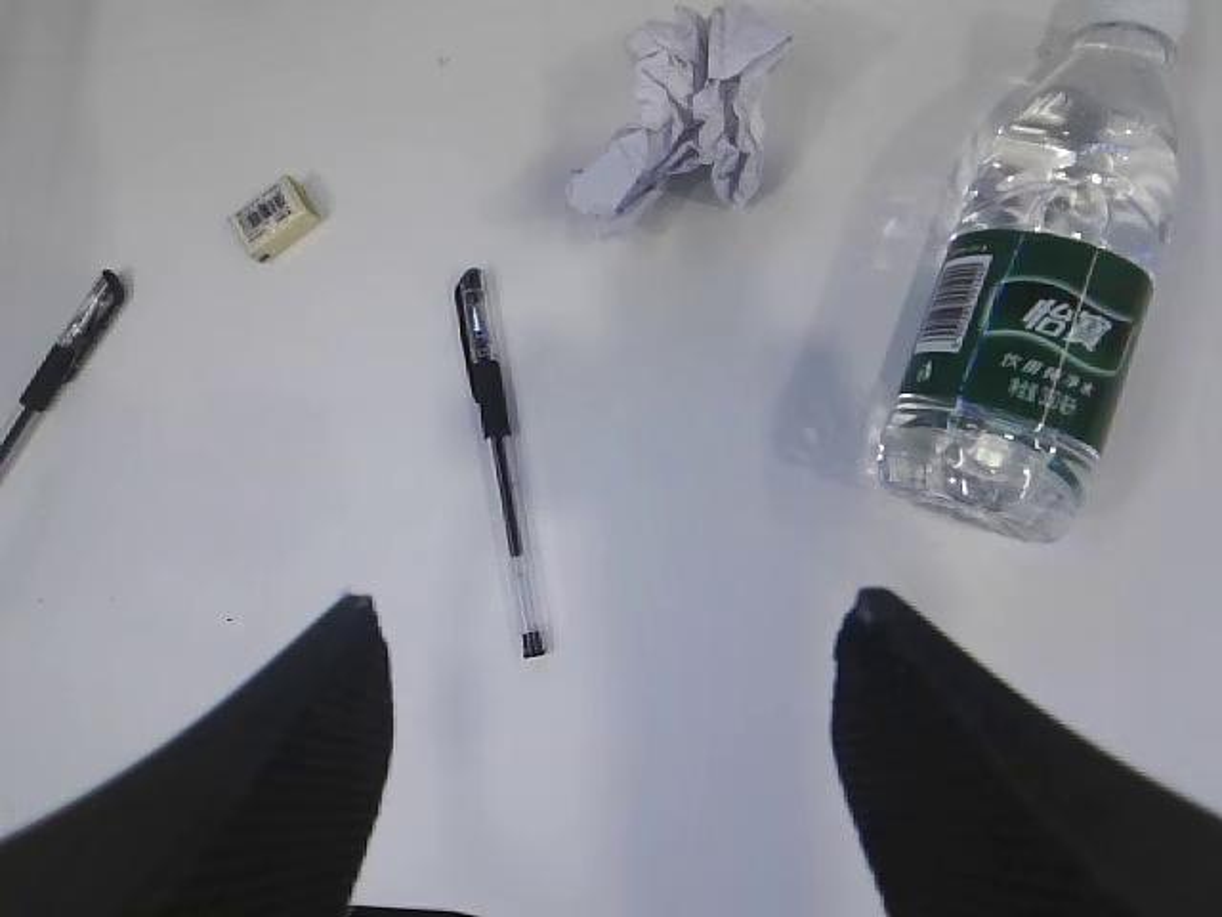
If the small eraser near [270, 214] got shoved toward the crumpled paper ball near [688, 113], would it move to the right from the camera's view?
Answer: yes
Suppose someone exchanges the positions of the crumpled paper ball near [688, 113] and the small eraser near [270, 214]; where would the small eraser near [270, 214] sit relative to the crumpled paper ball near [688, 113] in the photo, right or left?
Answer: right
